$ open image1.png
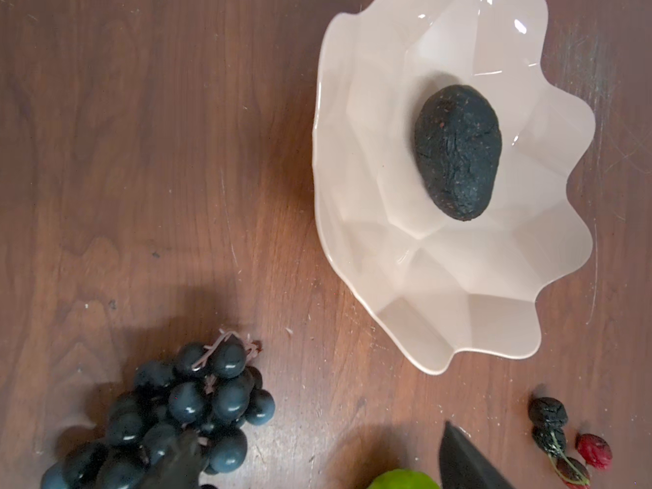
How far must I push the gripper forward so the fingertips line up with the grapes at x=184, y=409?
About 50 mm
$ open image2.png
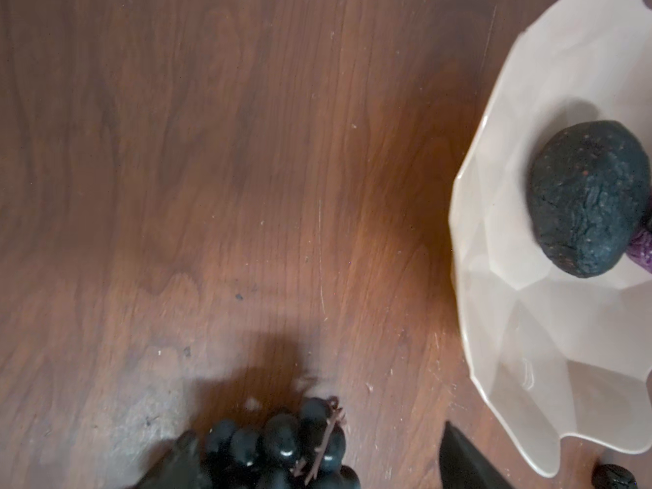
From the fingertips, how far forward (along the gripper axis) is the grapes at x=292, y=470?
About 24 mm
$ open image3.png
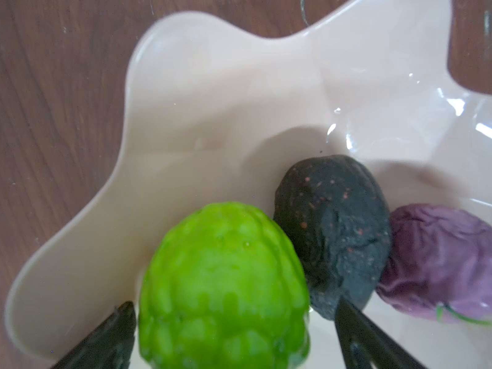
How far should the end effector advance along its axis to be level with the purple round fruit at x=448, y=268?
About 11 mm
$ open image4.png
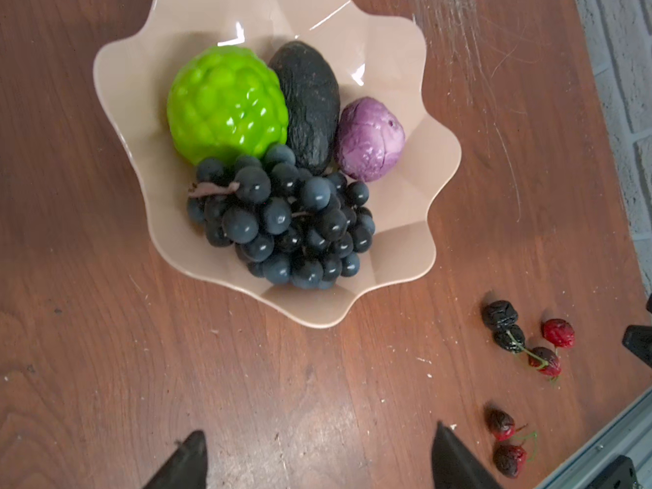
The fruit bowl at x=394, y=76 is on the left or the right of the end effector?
Right
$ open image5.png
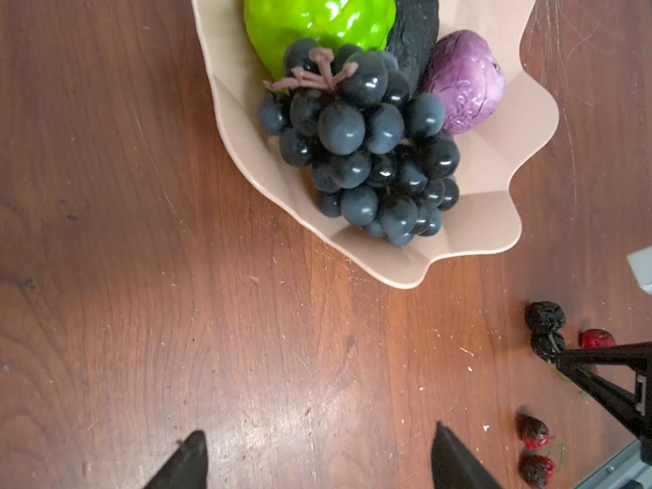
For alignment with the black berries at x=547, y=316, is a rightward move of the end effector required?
Yes
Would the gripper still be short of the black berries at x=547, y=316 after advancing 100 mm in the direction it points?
Yes
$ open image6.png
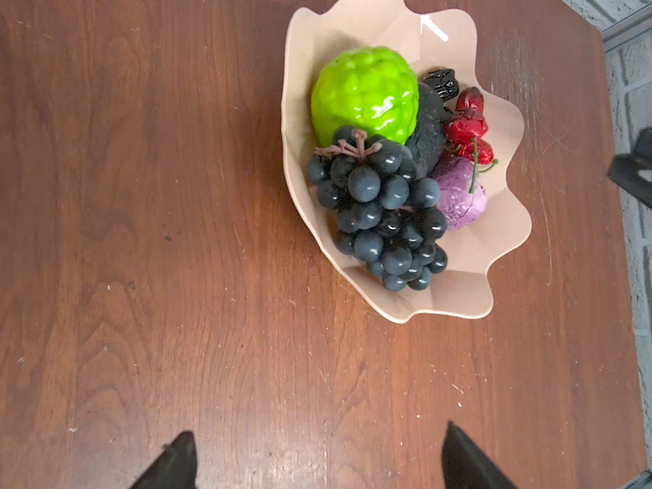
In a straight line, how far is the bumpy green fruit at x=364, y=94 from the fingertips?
About 184 mm
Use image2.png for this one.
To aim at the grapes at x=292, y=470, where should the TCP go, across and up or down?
12 mm to the left / 50 mm down
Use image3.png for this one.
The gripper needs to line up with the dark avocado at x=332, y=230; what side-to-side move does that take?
47 mm to the right
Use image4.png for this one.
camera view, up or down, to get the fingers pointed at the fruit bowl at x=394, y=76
Up
